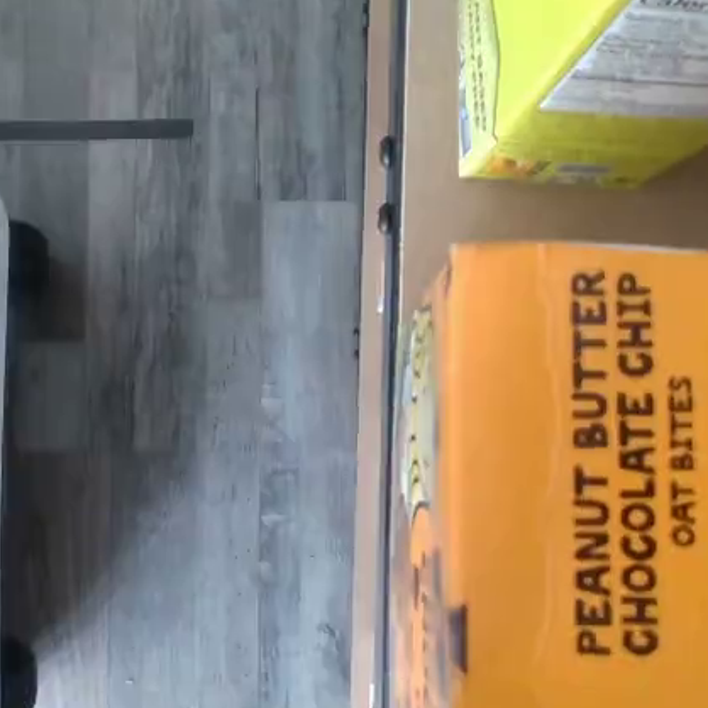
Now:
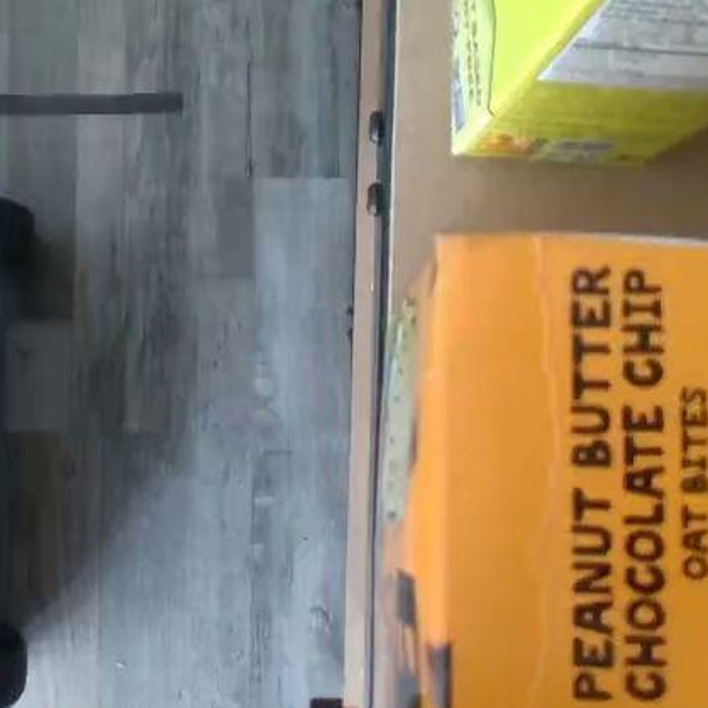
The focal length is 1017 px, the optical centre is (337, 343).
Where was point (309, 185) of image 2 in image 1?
[316, 208]
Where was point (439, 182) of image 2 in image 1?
[447, 202]
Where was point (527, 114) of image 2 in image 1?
[529, 139]
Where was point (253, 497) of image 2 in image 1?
[260, 515]
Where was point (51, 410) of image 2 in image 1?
[62, 429]
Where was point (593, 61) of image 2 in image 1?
[590, 91]
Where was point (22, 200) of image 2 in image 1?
[36, 223]
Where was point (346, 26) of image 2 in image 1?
[352, 54]
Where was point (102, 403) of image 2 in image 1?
[112, 423]
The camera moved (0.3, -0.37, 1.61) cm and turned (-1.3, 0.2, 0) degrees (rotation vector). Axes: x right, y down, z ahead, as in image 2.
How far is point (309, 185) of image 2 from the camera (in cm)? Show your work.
Match in image 1: (316, 208)
Lens distortion: small
Without the rotation = (316, 208) rotated by (1.3, -0.2, 0) degrees = (312, 184)
Shift in x = 312 − 309 = 3 px, too small to triangulate
Depth ≈ 99.3 cm
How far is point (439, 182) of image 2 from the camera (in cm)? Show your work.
Match in image 1: (447, 202)
Lens distortion: small
Without the rotation = (447, 202) rotated by (1.3, -0.2, 0) degrees = (444, 178)
Shift in x = 444 − 439 = 5 px, too small to triangulate
Depth ≈ 26.5 cm
